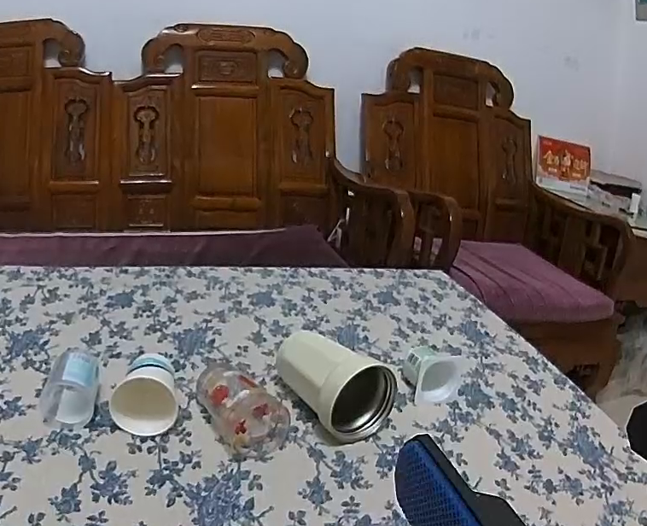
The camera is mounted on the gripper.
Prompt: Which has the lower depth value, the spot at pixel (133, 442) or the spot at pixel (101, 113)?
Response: the spot at pixel (133, 442)

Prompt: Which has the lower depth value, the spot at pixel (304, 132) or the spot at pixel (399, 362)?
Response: the spot at pixel (399, 362)

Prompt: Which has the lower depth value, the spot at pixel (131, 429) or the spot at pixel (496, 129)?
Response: the spot at pixel (131, 429)

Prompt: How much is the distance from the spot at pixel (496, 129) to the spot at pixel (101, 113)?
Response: about 137.0 centimetres

